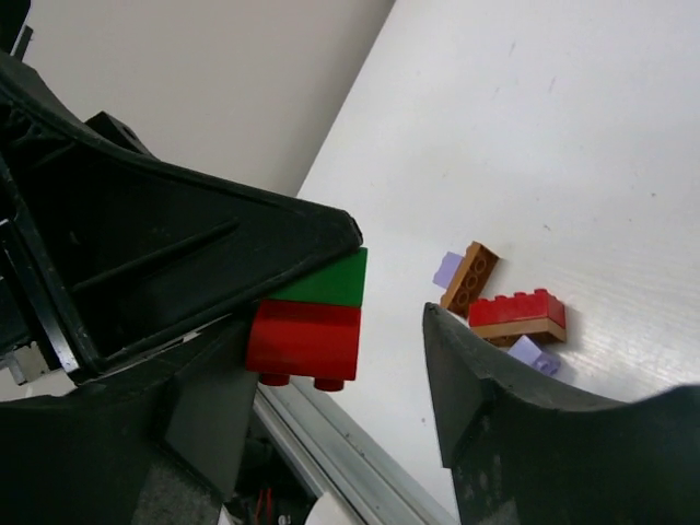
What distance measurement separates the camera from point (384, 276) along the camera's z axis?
0.475 meters

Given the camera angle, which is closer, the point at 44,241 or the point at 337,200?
the point at 44,241

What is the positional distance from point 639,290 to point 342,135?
482mm

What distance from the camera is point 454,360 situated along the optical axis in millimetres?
109

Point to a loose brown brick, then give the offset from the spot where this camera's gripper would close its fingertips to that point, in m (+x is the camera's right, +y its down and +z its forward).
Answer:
(469, 276), offset (0.100, -0.005, 0.217)

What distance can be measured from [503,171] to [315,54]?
0.453m

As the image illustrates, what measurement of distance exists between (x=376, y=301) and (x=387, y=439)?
0.465ft

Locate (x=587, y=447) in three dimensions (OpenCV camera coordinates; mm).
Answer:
(27, 22, 49)

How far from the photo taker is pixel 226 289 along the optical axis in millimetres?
125

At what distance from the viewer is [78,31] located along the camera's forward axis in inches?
21.48

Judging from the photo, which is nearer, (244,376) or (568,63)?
(244,376)

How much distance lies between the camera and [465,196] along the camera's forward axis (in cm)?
43.4

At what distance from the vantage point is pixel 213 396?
108mm

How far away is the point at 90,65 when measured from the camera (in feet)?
1.839

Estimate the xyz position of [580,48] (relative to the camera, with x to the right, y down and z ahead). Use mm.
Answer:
(209, -200, 402)

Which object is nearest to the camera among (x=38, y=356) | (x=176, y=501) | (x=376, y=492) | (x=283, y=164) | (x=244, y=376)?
(x=176, y=501)

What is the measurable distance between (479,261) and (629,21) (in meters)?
0.251

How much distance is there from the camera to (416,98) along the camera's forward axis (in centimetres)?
56.2
